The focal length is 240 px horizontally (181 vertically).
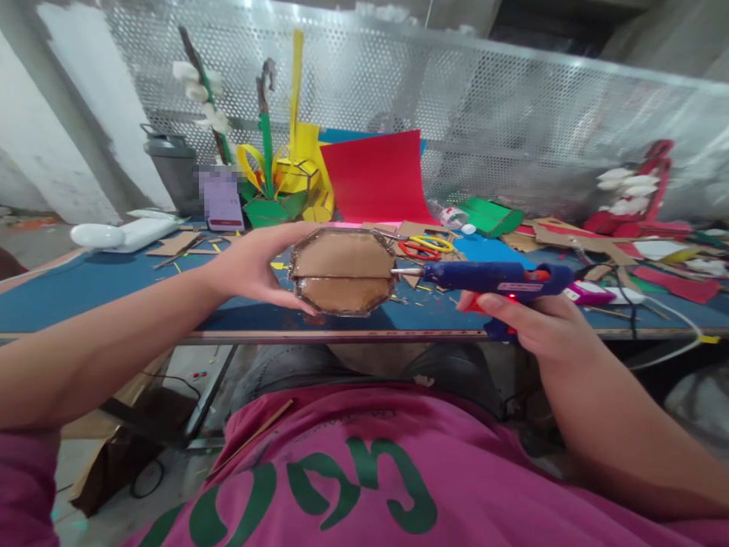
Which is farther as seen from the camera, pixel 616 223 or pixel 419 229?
pixel 616 223

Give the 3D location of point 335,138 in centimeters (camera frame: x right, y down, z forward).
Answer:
(-7.2, -44.1, 60.7)

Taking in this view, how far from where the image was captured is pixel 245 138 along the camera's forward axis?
23.25 inches

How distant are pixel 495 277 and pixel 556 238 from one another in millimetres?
627

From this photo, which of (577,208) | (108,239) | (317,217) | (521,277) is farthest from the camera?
(577,208)

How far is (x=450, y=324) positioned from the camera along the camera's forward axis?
34.5cm

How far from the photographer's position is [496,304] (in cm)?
18.1

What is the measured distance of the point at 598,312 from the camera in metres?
0.40

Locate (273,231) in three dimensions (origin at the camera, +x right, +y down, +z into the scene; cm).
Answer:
(-8.7, -5.4, 23.1)

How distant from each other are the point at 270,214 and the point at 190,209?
26.0cm

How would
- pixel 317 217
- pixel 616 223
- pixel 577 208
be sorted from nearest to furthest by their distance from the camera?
pixel 317 217 < pixel 616 223 < pixel 577 208

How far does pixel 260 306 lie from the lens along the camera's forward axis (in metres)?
0.32

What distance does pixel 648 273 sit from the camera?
572 millimetres

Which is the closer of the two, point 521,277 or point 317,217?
point 521,277

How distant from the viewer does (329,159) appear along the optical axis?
62.9 cm

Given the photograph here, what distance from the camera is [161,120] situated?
1.749 feet

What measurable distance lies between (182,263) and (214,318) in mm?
178

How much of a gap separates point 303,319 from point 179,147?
0.55m

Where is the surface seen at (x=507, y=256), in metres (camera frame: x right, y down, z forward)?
(0.324, -0.052, 0.560)

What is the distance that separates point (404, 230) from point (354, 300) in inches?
18.16

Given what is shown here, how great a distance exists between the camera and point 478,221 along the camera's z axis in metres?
0.66

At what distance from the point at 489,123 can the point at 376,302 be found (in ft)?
2.96
